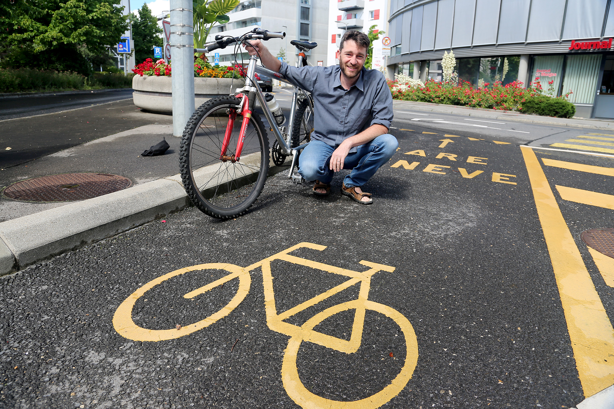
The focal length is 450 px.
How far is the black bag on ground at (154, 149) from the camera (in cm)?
560.5
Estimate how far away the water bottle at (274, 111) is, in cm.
437.5
